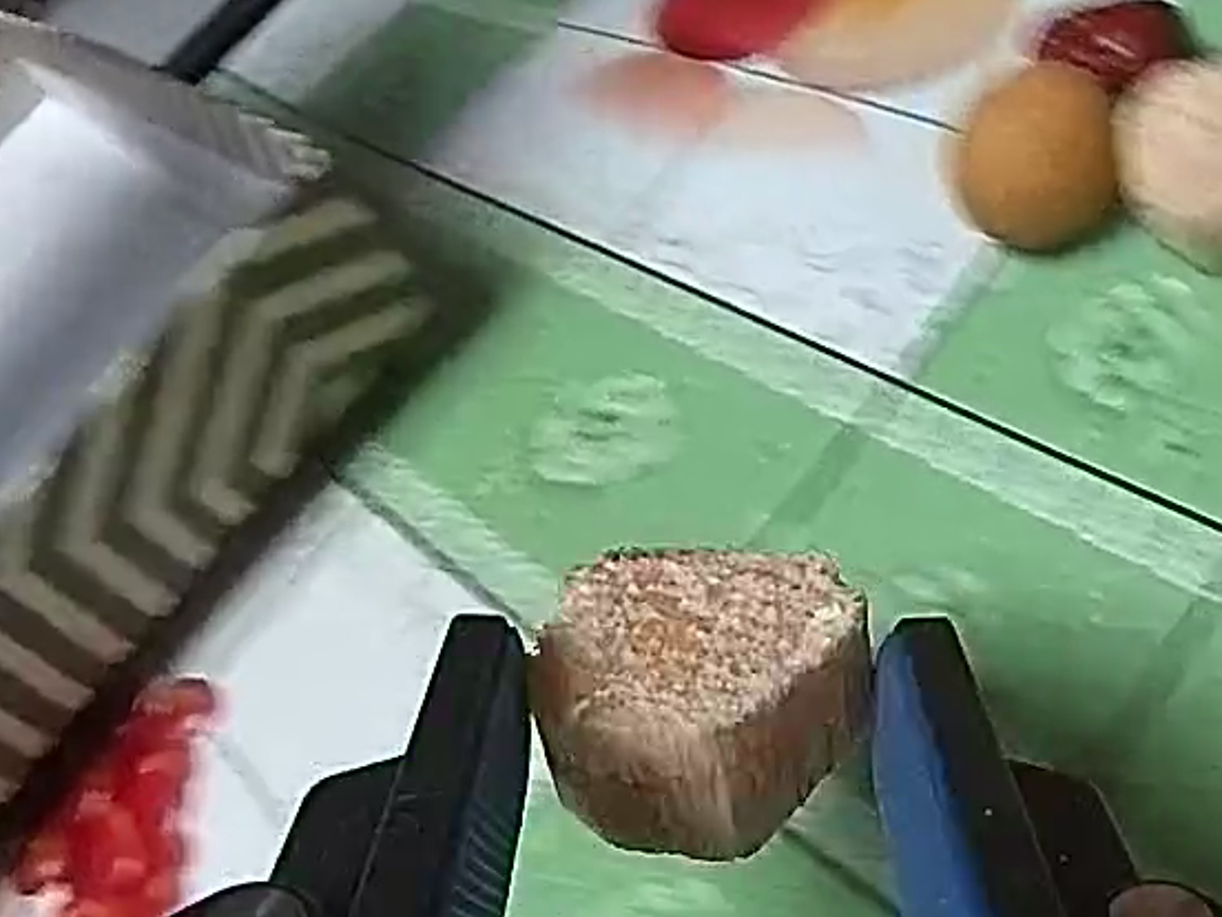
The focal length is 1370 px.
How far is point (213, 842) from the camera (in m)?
0.192
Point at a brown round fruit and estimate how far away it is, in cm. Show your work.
Position in the image: (1039, 147)
Edges: (1033, 63), (1033, 251)
Span in pixels = 251 - 63 = 188 px
Actual span ≈ 2.7 cm
Distance from the camera = focal length · actual span / span in pixels = 1370 · 2.7 / 188 = 19.7 cm
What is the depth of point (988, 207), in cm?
19.3
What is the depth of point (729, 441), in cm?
20.3
